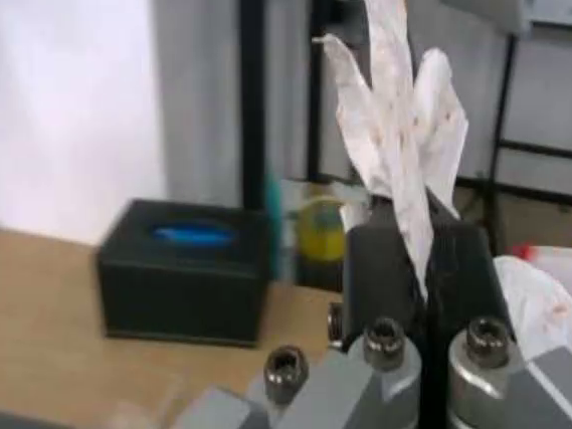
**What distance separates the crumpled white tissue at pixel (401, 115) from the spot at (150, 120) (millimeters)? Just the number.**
653

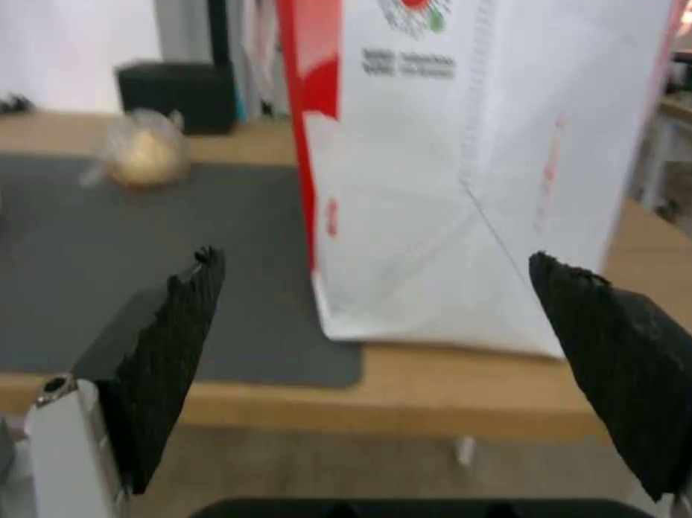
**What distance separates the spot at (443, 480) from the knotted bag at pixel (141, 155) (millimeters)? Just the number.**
1091

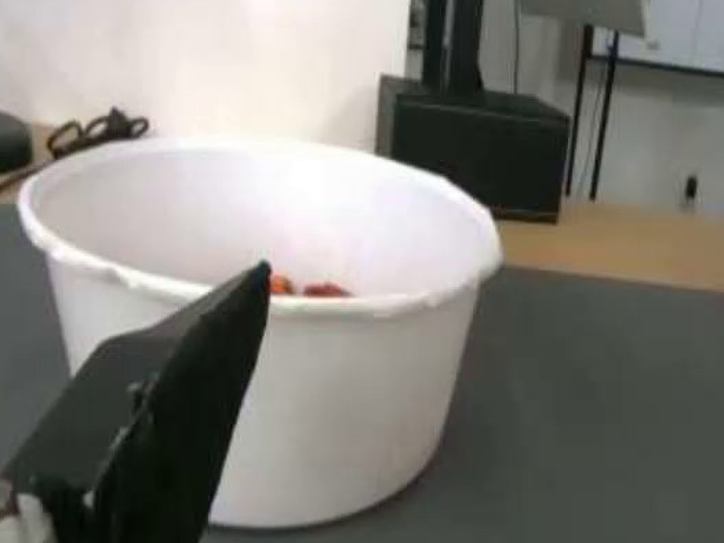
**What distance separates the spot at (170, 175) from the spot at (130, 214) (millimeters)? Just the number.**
35

